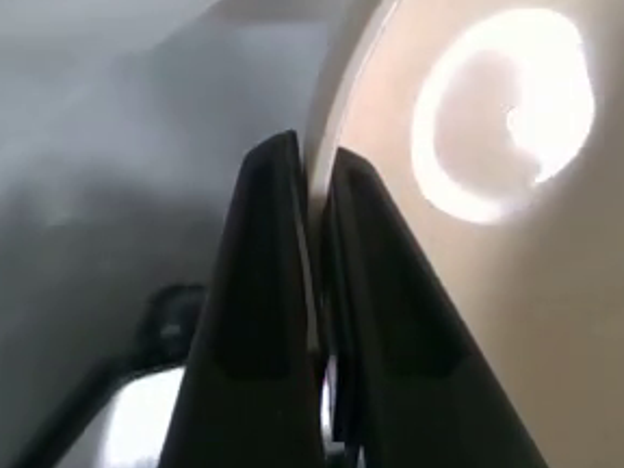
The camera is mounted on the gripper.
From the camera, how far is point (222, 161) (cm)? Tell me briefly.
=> About 73.9 cm.
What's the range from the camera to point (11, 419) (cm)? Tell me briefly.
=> The depth is 67.7 cm.
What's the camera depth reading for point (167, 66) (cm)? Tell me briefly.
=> Point (167, 66) sits about 69.6 cm away.
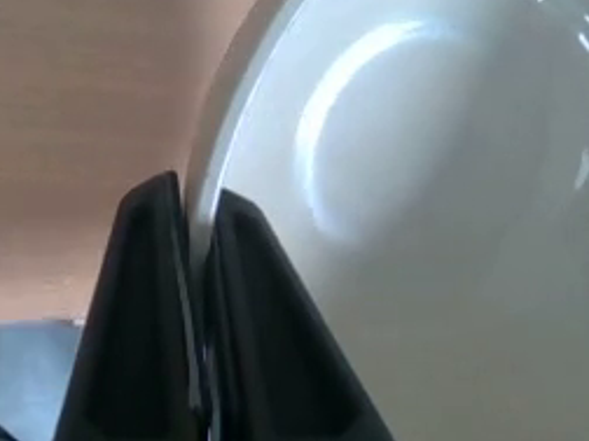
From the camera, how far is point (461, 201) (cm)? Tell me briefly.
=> About 18.5 cm.
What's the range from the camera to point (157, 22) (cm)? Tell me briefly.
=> The depth is 20.2 cm.
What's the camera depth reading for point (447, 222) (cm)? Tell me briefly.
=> Point (447, 222) sits about 18.5 cm away.
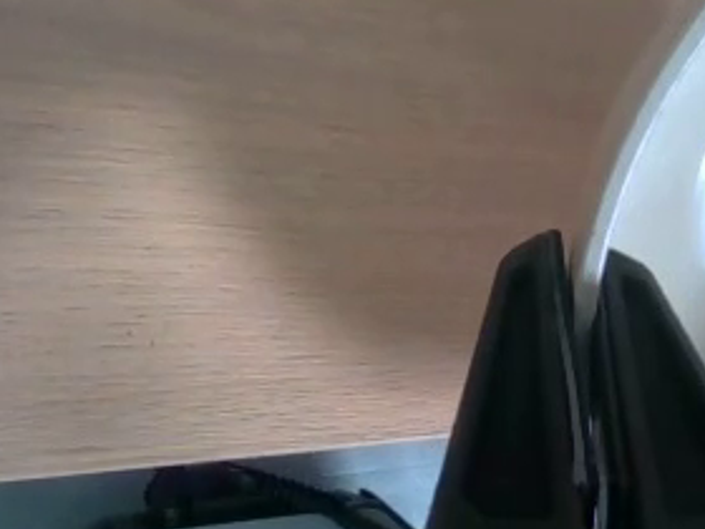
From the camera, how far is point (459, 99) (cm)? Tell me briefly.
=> About 16.3 cm.
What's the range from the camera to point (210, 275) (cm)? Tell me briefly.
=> The depth is 14.3 cm.
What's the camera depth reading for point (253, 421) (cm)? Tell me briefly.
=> Point (253, 421) sits about 14.6 cm away.
